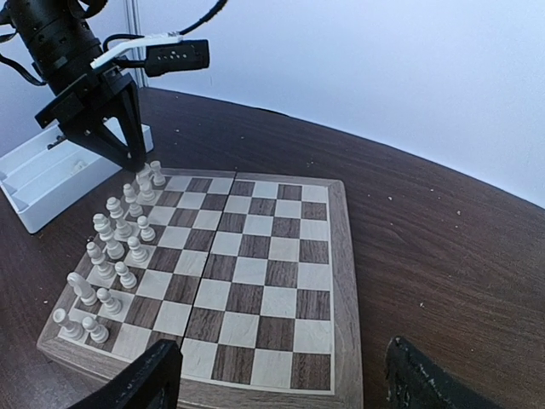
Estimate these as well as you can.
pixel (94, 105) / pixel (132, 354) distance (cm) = 20
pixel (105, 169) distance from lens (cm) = 41
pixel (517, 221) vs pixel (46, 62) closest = pixel (46, 62)
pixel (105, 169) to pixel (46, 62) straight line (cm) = 27
